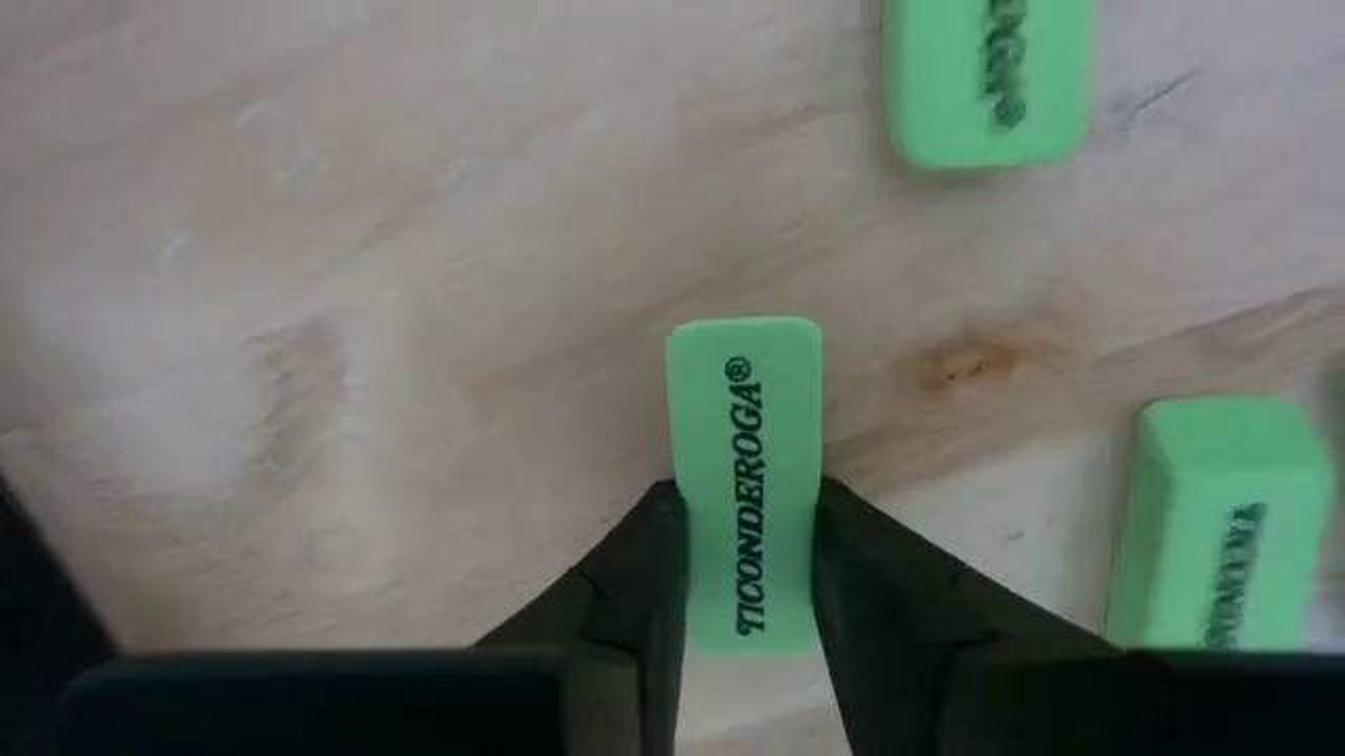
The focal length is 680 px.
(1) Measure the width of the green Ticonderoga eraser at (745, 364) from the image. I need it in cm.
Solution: roughly 2 centimeters
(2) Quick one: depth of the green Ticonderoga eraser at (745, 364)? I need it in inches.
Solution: roughly 4 inches
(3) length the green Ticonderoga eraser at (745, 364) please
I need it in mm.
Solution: roughly 50 millimeters
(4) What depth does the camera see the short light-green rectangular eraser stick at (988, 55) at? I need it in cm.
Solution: roughly 9 centimeters
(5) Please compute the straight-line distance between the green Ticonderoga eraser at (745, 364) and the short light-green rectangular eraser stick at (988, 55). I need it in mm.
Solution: roughly 50 millimeters
